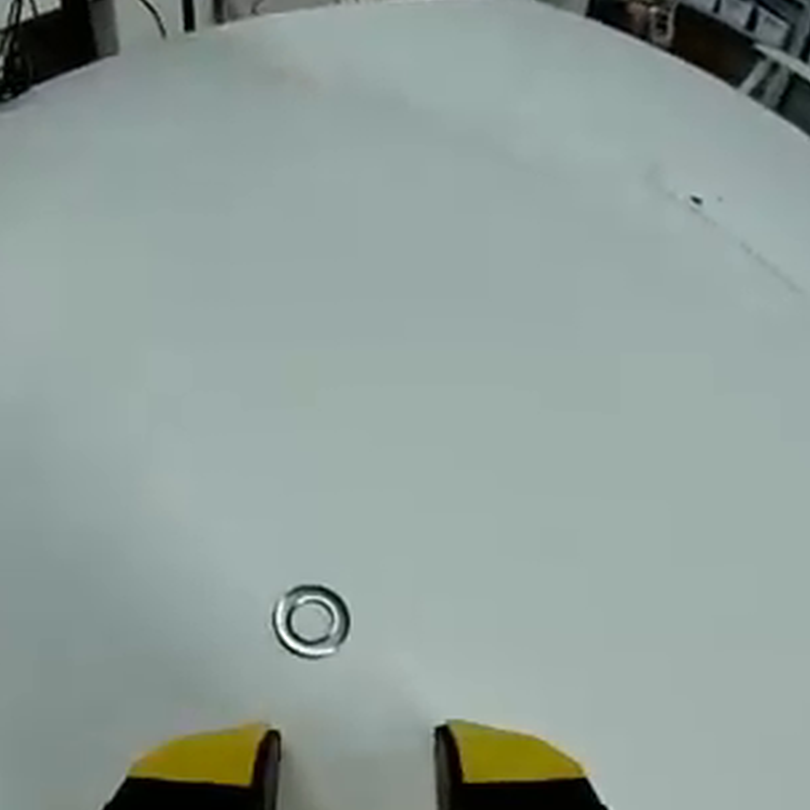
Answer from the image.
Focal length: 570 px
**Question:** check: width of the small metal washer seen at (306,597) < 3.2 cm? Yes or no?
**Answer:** Yes

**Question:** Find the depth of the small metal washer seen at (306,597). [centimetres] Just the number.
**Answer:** 14.5

